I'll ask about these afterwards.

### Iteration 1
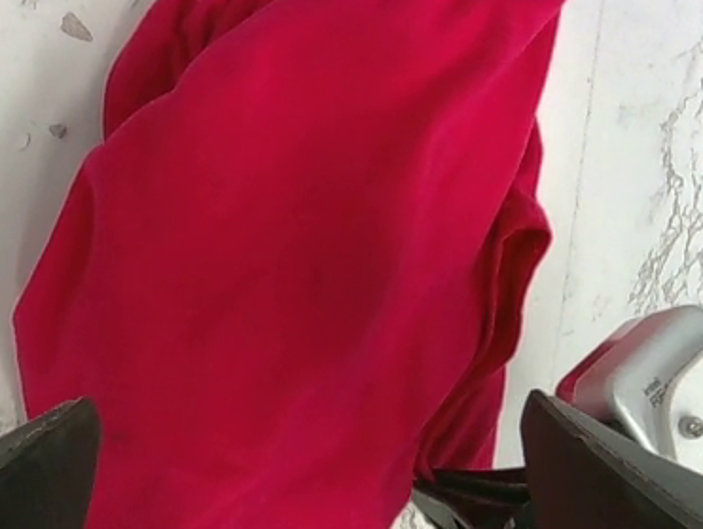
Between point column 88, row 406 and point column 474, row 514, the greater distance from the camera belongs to point column 474, row 514.
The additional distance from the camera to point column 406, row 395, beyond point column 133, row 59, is 1.4 inches.
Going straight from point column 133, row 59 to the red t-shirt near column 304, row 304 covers 3.8 inches.
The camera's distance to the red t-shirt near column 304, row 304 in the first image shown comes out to 9.3 inches.

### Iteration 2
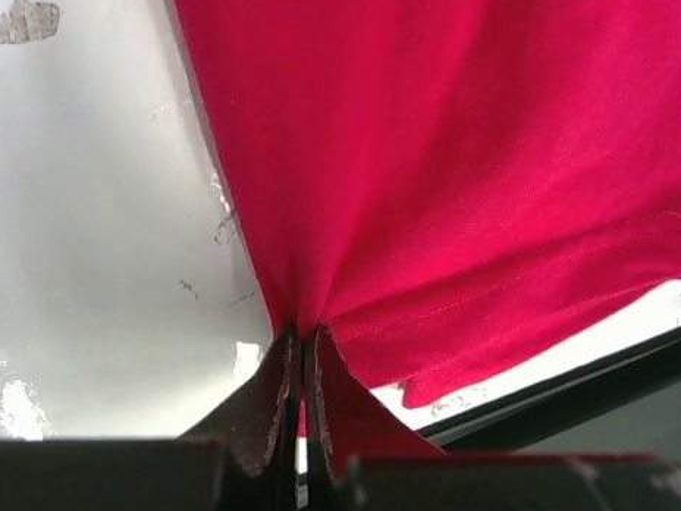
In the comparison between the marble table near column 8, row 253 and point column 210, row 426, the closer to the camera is point column 210, row 426.
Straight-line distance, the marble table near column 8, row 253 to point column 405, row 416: 5.2 inches.
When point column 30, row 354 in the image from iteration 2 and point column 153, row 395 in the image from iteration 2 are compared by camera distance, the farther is point column 153, row 395 in the image from iteration 2.
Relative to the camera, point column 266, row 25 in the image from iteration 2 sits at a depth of 4.3 inches.
